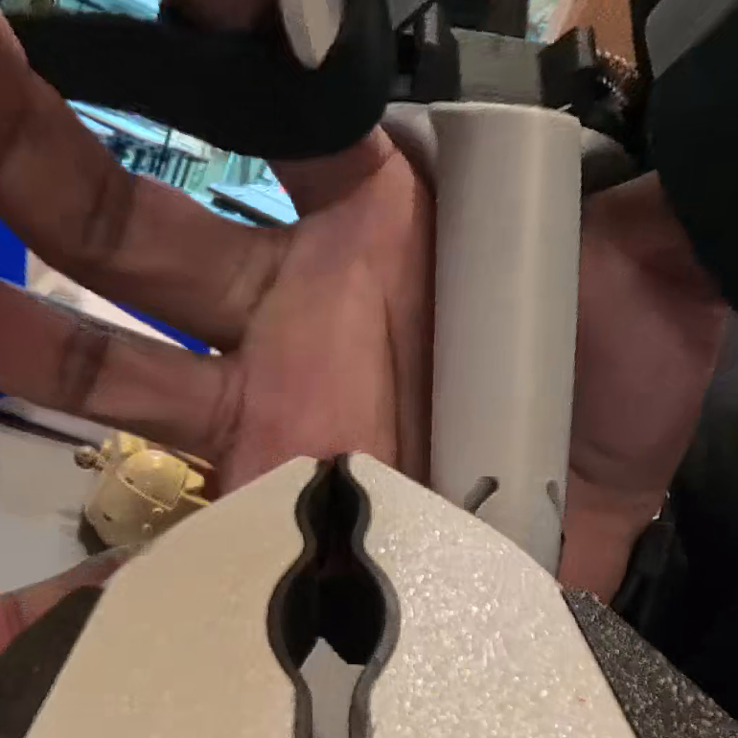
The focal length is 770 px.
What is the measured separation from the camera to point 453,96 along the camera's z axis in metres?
0.165

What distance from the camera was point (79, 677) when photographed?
7.5 centimetres

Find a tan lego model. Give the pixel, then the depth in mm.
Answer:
(142, 492), 307 mm

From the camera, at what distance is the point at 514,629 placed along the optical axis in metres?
0.085

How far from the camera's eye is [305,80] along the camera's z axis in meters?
0.131

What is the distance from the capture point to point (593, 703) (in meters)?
0.075
